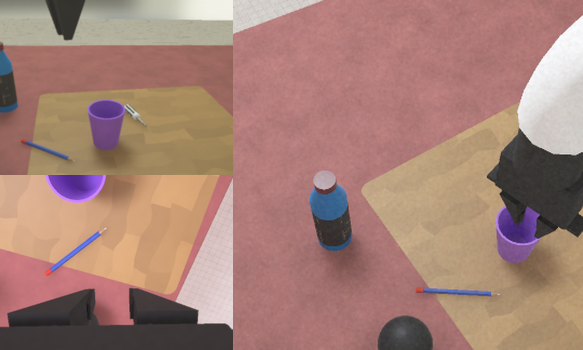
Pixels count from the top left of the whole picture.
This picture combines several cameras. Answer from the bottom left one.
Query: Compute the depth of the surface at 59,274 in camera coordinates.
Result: 40.2 centimeters
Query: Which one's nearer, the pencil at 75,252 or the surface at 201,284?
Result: the pencil at 75,252
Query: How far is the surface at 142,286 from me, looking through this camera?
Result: 40.4 centimeters
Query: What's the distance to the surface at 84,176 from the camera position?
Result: 35.6 centimeters
